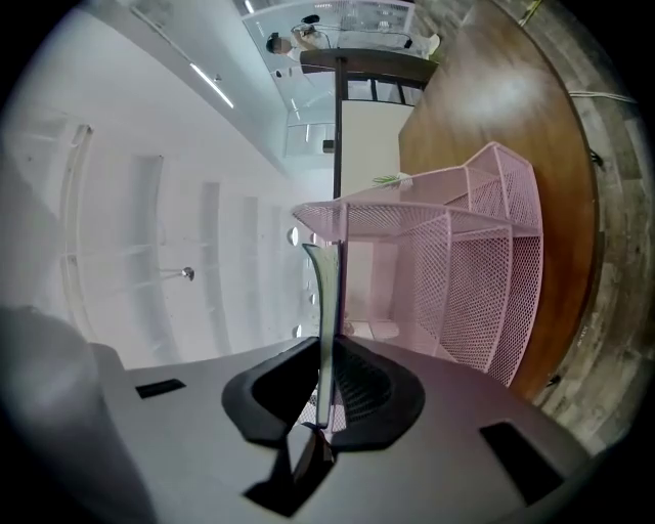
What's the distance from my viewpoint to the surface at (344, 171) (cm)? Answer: 63.9 centimeters.
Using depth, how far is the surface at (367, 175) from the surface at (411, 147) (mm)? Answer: 218 millimeters.
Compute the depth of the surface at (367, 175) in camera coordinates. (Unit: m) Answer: 0.615 meters.
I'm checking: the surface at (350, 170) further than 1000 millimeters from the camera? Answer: No.
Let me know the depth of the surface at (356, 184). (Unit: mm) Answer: 630 millimeters.
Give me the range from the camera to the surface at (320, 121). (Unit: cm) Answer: 290.9 centimeters.
